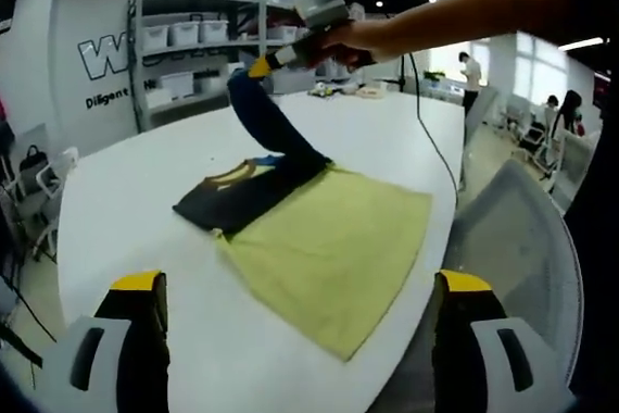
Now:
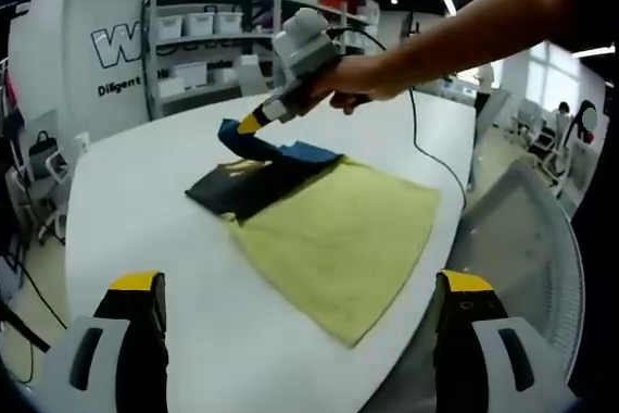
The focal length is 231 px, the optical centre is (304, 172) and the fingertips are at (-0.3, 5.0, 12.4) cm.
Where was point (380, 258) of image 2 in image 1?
[373, 267]
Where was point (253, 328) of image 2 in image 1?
[246, 346]
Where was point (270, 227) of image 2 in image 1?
[259, 242]
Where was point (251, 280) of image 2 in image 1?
[242, 298]
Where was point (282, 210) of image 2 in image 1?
[272, 223]
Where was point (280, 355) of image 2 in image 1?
[275, 372]
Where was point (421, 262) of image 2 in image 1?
[415, 269]
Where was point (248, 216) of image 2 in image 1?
[236, 231]
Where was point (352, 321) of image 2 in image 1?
[346, 333]
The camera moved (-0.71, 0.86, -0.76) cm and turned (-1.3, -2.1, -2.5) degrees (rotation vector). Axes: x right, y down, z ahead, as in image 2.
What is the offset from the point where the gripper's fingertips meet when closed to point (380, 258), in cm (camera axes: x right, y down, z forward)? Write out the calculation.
In image 1: (373, 267)
Lens distortion: small
Without the rotation = (373, 267) rotated by (1.3, 2.1, 2.5) degrees = (378, 265)
Parallax in y = 265 - 258 = 7 px, too small to triangulate
Depth ≈ 29.1 cm
Right of the camera ≈ 10.6 cm
Down from the camera ≈ 11.8 cm
From the fingertips = (right, down, depth) - fingertips = (10.6, 11.8, 29.1) - (-0.3, 5.0, 12.4) = (10.9, 6.8, 16.7) cm
Is that point where the fingertips would close? no
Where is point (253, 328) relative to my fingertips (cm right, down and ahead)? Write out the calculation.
In image 1: (246, 346)
Lens distortion: too large to triangulate
Depth ≈ 20.1 cm
Right of the camera ≈ -5.4 cm
Down from the camera ≈ 16.6 cm
From the fingertips = (right, down, depth) - fingertips = (-5.4, 16.6, 20.1) - (-0.3, 5.0, 12.4) = (-5.1, 11.6, 7.7) cm
Is that point where the fingertips would close? no
